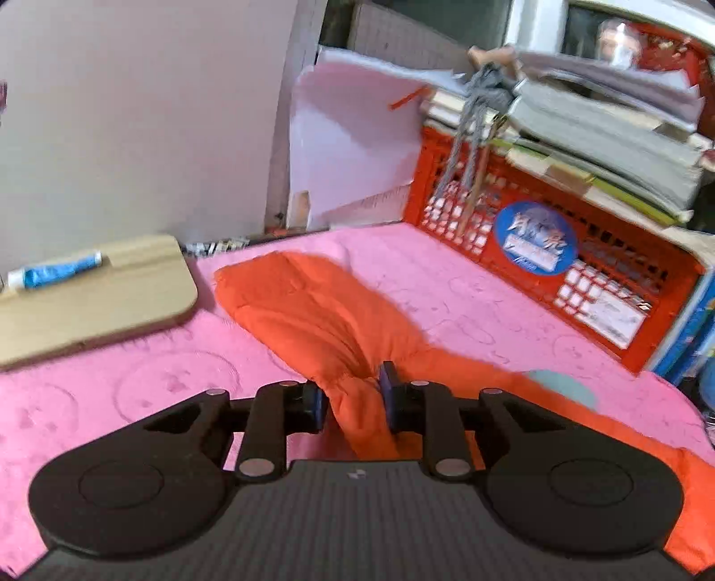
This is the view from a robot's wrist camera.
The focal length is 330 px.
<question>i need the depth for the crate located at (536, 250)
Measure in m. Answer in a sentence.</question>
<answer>In this image, the depth of the crate located at (536, 250) is roughly 0.324 m.</answer>
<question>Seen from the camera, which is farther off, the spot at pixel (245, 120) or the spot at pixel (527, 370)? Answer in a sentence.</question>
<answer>As for the spot at pixel (245, 120) and the spot at pixel (527, 370), the farther away is the spot at pixel (245, 120).</answer>
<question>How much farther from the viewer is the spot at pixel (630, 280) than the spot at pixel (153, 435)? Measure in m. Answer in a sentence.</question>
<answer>The spot at pixel (630, 280) is farther from the camera than the spot at pixel (153, 435) by 0.183 m.</answer>
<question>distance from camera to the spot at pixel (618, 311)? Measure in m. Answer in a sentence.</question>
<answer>The camera sees the spot at pixel (618, 311) at a depth of 0.258 m.</answer>
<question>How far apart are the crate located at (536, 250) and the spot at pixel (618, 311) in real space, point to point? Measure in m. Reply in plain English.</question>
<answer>Straight-line distance, the crate located at (536, 250) to the spot at pixel (618, 311): 0.115 m.</answer>
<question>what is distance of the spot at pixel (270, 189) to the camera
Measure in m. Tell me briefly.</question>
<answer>The spot at pixel (270, 189) sits 0.316 m from the camera.</answer>
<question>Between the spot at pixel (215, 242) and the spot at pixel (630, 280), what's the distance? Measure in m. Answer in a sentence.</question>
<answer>Measured point to point, the spot at pixel (215, 242) and the spot at pixel (630, 280) are 0.401 m apart.</answer>
